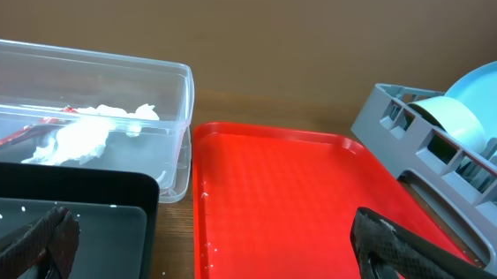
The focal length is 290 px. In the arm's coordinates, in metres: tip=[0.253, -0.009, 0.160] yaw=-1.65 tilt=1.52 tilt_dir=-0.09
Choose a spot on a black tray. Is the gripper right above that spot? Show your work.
Black tray: at (7, 186)
Spot straight below the gripper: below the image
Error right in the image ≈ -0.185 m
Error up in the image ≈ 0.152 m
Image right, in the arm's axes = (cos(yaw), sin(yaw)) = (cos(-1.65), sin(-1.65)) = (-0.079, -0.997)
Image up, in the arm's axes = (-sin(yaw), cos(yaw)) = (0.997, -0.079)
Move = error right × image right + error up × image up = -0.185 × (-0.079, -0.997) + 0.152 × (0.997, -0.079) = (0.166, 0.172) m
Target = tip + move = (0.253, -0.009) + (0.166, 0.172) = (0.419, 0.163) m
Distance to move = √(0.166² + 0.172²) = 0.239 m
Lined up (within 0.02 m)? 0.239 ≥ 0.02, so no
